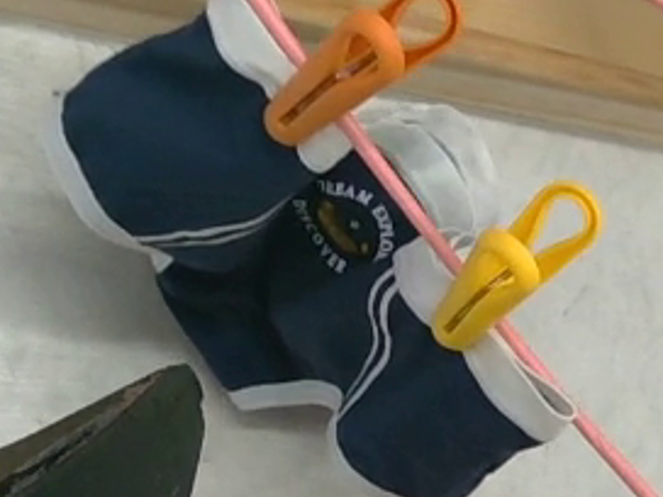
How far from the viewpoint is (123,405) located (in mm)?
129

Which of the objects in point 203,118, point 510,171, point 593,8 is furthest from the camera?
point 593,8

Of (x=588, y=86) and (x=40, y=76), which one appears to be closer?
(x=40, y=76)

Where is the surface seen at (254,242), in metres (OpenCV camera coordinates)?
(-0.021, -0.002, 0.288)

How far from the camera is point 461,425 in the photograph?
0.25 meters

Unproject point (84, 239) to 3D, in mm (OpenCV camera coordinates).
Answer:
(-95, -3, 396)

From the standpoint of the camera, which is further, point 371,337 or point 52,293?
point 52,293

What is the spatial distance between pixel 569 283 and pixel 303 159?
27.1 cm

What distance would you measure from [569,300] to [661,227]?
8.4cm

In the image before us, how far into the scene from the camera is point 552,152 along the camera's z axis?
50.1cm

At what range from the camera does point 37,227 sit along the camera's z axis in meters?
0.39

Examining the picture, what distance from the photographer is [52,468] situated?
10.6cm

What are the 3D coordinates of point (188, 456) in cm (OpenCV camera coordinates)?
(-2.1, 3.2, 15.0)

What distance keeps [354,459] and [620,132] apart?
0.31 metres

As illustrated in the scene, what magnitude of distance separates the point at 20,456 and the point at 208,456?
0.948ft

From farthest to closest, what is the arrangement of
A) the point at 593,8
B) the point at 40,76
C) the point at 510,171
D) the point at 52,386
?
1. the point at 593,8
2. the point at 510,171
3. the point at 40,76
4. the point at 52,386

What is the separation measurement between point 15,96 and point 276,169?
0.18 metres

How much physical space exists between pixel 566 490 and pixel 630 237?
14.5cm

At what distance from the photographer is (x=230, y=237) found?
10.90 inches

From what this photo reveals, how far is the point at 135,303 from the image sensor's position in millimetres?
397

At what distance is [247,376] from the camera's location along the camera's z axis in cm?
36.4

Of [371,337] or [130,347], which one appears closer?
[371,337]

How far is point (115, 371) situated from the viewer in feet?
1.27
